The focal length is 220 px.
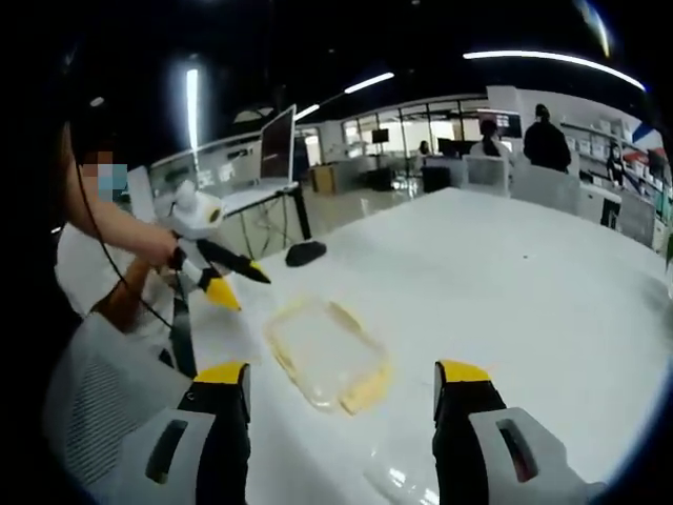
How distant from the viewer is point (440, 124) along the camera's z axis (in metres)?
4.24

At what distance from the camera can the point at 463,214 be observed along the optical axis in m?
0.64

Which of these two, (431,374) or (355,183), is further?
(355,183)

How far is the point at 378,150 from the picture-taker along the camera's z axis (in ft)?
15.64

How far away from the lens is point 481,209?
0.67m

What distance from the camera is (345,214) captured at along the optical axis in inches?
137.61

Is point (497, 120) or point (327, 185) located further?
point (327, 185)

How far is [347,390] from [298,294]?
8.45 inches

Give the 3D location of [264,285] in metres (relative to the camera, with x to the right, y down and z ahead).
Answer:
(-0.155, 0.053, 0.436)

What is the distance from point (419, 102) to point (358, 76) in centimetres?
159.1

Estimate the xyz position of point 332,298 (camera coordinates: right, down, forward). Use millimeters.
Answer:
(-12, 64, 364)

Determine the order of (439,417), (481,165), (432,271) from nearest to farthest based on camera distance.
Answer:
(439,417) → (432,271) → (481,165)

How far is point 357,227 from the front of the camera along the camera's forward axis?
65.4cm

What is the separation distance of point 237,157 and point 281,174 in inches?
196.44

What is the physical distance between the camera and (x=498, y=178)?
5.251ft

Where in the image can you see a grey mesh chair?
(95,400)

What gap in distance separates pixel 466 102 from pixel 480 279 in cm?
578.7

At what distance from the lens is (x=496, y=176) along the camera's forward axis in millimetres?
1605
